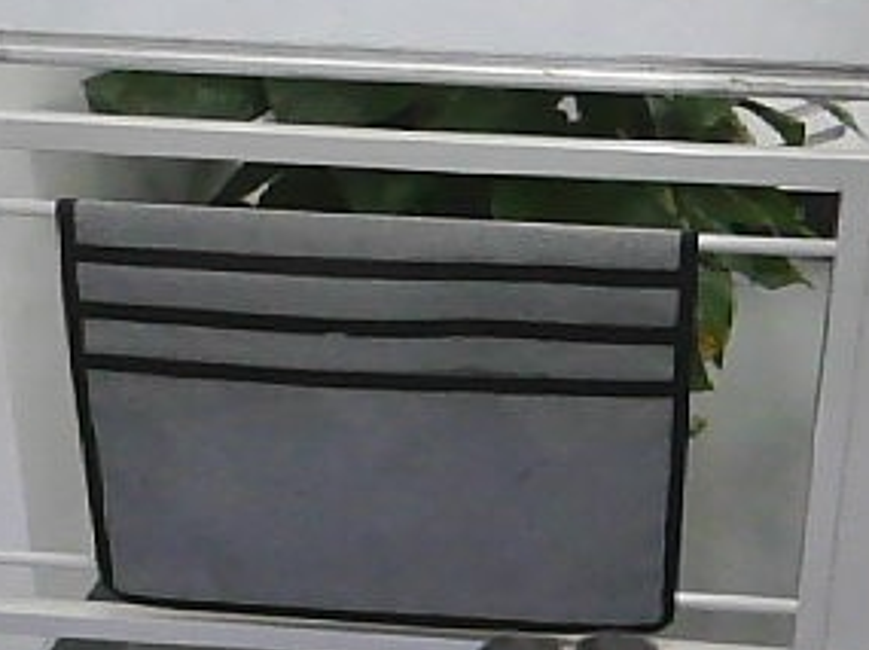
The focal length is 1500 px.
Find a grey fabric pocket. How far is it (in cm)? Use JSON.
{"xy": [355, 416], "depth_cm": 99.9}
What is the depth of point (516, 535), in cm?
102.7
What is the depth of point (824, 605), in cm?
104.1
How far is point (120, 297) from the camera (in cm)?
98.3
